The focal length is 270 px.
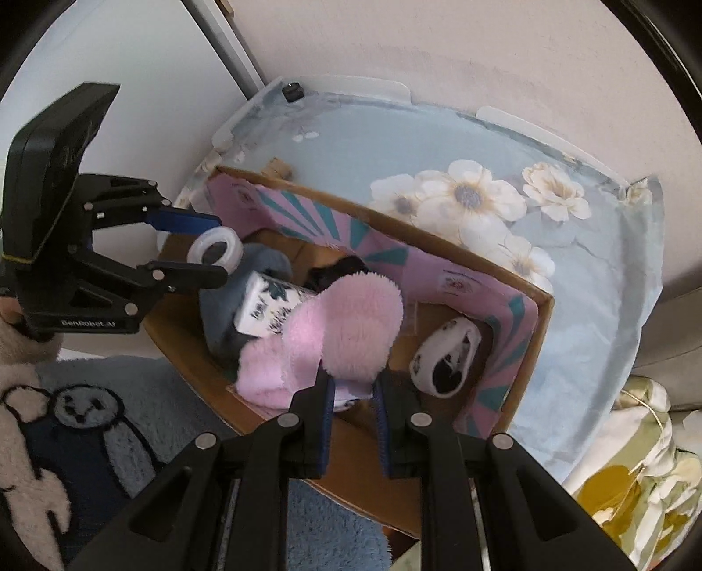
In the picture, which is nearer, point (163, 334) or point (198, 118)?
point (163, 334)

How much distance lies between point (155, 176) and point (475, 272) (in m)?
0.49

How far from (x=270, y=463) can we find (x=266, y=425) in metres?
0.02

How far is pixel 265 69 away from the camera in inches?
12.88

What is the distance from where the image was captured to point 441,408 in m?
0.21

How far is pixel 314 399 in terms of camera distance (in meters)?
0.09

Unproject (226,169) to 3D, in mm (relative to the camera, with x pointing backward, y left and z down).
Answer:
(-201, 108, -109)

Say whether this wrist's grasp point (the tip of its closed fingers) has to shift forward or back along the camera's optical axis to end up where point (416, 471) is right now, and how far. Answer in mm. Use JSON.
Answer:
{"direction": "back", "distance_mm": 64}

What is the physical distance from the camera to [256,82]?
36.2 cm

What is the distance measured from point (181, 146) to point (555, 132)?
23.34 inches

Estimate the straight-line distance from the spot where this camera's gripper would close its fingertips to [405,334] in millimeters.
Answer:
117

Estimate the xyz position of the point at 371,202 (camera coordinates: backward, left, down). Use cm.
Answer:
(-27.0, -2.3, -9.5)

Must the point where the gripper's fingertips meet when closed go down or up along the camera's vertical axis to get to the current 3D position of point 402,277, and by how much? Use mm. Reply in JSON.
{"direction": "up", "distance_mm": 50}

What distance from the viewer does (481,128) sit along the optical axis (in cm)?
27.1

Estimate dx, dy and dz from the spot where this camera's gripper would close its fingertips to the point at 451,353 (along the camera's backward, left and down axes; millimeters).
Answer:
(-60, -76, 8)

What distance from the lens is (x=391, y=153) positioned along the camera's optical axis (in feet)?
0.94

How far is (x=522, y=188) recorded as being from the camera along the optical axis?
23.8cm

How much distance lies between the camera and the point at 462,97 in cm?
27.8

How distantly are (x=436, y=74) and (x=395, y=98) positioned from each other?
7.4cm

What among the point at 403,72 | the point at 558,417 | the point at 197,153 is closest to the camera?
the point at 558,417

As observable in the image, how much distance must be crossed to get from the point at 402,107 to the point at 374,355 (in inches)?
13.91

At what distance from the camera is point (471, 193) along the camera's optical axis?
24.7 centimetres

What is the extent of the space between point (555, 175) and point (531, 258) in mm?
129

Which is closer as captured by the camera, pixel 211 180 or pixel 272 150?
pixel 211 180

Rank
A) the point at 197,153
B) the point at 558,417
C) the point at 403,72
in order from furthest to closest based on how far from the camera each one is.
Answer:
the point at 197,153 > the point at 403,72 > the point at 558,417

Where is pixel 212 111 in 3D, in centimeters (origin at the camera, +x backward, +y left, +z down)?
(-36.5, 25.2, -33.6)
